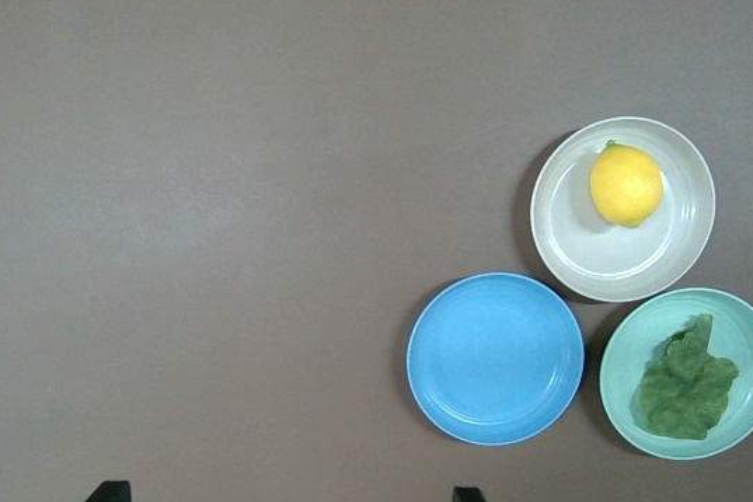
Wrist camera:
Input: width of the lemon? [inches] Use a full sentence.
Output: To fit around the lemon, the fingers should spread 2.8 inches.
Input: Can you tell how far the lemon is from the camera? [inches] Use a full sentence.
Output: The lemon is at a depth of 21.3 inches.
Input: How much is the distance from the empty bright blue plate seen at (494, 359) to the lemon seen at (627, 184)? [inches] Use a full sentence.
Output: distance from the empty bright blue plate to the lemon is roughly 9.0 inches
